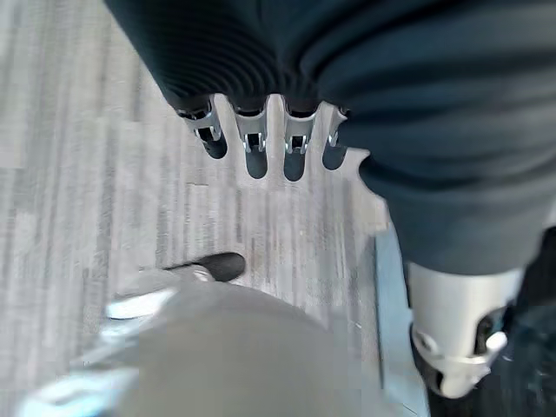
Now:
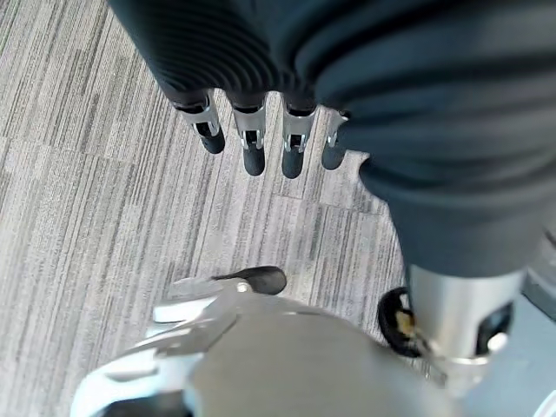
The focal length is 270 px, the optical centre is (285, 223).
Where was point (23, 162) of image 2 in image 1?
out of view
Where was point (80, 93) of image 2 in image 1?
out of view
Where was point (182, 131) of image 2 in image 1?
[72, 135]
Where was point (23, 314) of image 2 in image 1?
out of view
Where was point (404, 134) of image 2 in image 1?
on the gripper
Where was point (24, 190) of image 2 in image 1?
out of view
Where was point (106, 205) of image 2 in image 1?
out of view
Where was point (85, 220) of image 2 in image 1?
out of view
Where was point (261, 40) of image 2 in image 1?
on the gripper
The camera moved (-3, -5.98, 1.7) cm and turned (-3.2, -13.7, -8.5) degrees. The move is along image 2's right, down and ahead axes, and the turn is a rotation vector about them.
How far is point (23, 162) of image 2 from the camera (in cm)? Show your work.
In image 1: out of view, so can't triangulate
Estimated depth ≈ 60.9 cm
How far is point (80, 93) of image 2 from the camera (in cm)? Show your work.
In image 1: out of view, so can't triangulate
Estimated depth ≈ 62.3 cm
